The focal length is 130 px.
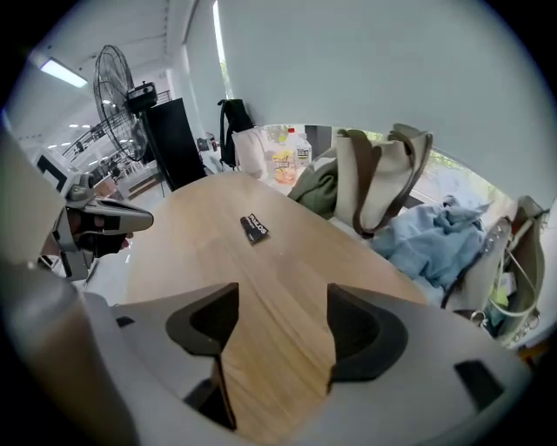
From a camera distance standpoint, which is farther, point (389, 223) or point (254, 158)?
point (254, 158)

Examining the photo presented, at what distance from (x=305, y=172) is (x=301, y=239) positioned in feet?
0.69

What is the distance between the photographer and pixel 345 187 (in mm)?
278

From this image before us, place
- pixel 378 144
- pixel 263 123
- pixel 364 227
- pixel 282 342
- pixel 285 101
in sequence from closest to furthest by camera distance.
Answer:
pixel 282 342 < pixel 378 144 < pixel 364 227 < pixel 285 101 < pixel 263 123

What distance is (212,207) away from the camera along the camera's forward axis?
382mm

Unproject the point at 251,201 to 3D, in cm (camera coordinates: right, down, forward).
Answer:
(-9.2, -6.4, 38.3)

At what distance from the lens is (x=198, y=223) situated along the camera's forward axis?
33.2 centimetres

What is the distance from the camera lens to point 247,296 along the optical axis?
0.604 ft

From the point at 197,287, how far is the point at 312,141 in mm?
666

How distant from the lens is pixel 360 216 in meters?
0.29

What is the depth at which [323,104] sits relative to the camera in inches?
14.99

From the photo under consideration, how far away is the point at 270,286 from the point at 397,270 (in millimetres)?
222

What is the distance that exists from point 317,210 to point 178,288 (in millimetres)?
373

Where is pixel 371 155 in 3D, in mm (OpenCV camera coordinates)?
(174, -132, 212)

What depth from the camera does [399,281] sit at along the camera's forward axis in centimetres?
16.6

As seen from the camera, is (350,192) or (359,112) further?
(359,112)

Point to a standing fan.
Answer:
(117, 78)

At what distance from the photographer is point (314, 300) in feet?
0.56
